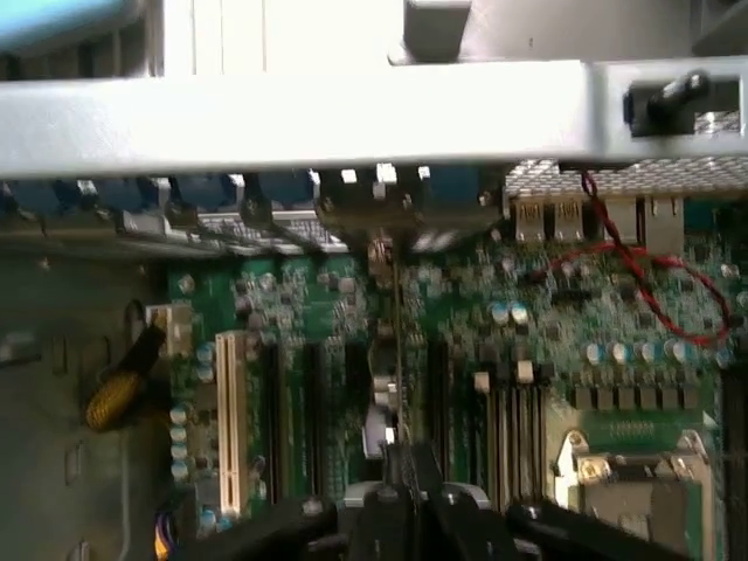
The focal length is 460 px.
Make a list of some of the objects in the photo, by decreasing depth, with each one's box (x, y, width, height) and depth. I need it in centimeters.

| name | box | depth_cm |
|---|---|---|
| yellow black cable bundle | [154, 512, 22, 49] | 20.1 |
| yellow black cable bundle | [84, 314, 85, 117] | 16.7 |

